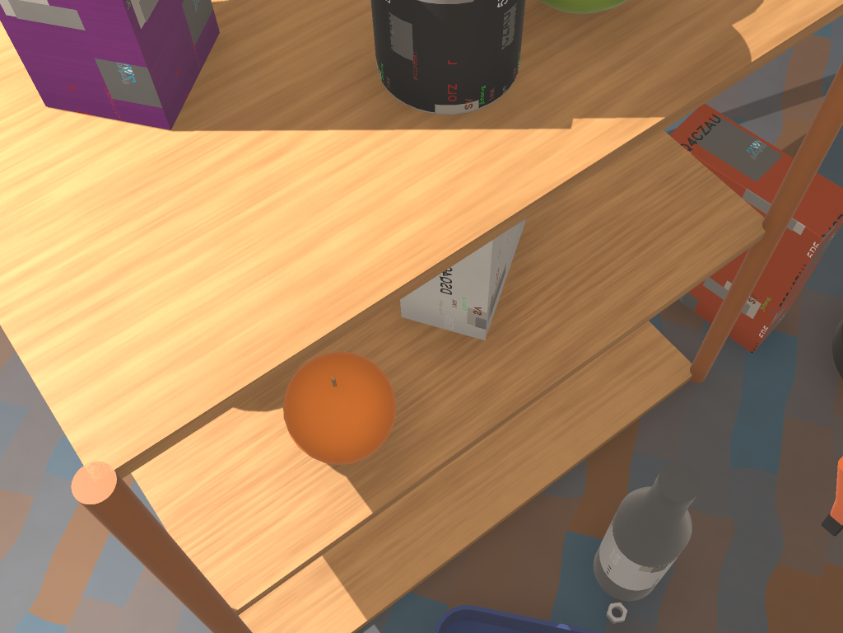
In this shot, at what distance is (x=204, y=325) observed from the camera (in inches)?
16.43

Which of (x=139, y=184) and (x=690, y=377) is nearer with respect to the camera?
(x=139, y=184)

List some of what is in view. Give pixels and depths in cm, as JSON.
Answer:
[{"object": "bottle", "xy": [647, 534], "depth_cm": 72.8}]

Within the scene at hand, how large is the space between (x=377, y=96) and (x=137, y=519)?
0.236 metres

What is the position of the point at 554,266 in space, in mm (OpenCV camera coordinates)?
(103, -39, 731)

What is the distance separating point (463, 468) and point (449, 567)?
0.095m

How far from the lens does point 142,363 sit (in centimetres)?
40.9

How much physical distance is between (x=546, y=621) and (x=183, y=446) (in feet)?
1.168

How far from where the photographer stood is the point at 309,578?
86.9 cm

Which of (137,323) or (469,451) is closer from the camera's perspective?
(137,323)

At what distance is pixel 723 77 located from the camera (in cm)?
48.4

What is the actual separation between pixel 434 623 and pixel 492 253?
0.409 m

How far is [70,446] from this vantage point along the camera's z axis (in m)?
0.951

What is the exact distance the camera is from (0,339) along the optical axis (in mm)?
1014

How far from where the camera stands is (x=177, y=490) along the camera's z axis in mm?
647

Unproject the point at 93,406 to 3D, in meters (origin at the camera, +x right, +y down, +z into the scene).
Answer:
(-0.139, 0.038, 0.399)

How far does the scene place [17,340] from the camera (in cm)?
41.6

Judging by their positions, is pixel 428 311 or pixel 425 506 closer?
pixel 428 311
